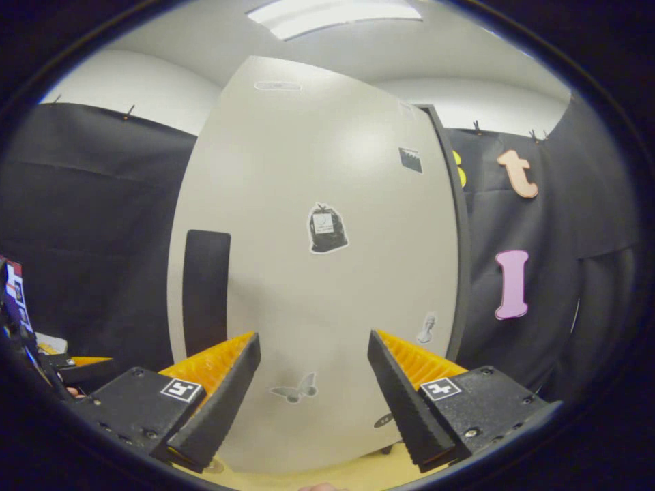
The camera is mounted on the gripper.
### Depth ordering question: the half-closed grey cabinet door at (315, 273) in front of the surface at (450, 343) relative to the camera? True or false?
true

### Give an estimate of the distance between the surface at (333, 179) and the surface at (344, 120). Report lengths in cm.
11cm

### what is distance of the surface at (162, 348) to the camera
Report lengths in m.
0.51m

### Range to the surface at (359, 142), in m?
0.25m

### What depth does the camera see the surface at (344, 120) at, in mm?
244mm

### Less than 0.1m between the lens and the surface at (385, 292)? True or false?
false

